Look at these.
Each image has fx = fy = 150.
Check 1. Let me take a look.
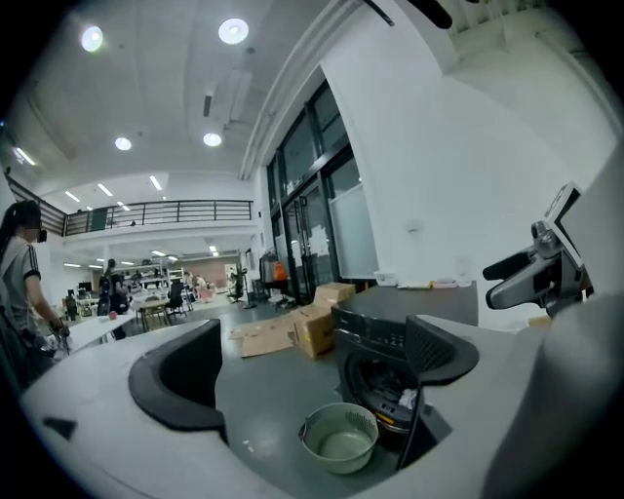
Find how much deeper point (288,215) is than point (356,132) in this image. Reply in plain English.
Depth difference is 7.1 feet.
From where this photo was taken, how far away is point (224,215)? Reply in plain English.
Roughly 14.3 feet from the viewpoint.
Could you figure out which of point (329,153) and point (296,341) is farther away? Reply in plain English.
Point (329,153) is further.
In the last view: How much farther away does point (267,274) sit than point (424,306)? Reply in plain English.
Something like 10.1 feet.
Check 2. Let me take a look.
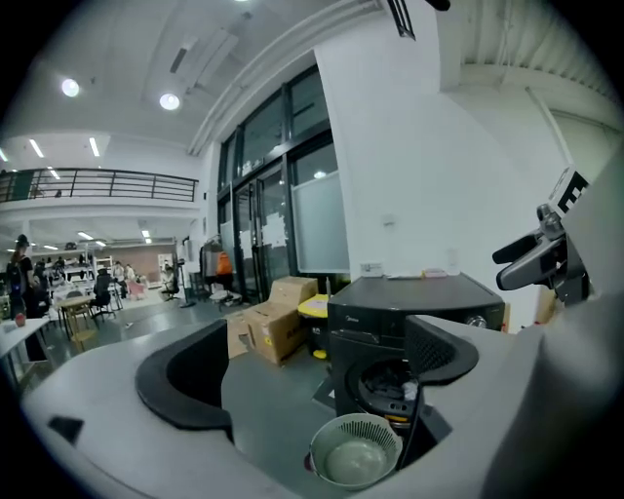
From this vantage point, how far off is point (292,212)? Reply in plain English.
Its depth is about 6.7 feet.
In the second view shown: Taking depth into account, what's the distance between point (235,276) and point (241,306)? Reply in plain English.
It comes to 2.2 feet.
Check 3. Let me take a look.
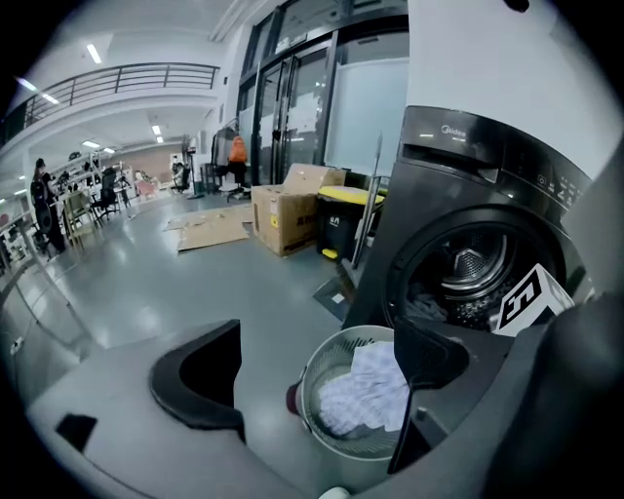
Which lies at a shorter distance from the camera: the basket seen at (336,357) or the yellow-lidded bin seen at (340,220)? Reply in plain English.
The closer one is the basket.
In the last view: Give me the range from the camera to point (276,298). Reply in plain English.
The depth is 2.5 feet.
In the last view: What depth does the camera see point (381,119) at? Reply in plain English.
About 3.4 feet.
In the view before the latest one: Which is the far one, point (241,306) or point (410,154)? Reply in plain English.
Point (241,306) lies farther out.
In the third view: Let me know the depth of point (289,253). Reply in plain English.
Somewhere near 3.8 feet.
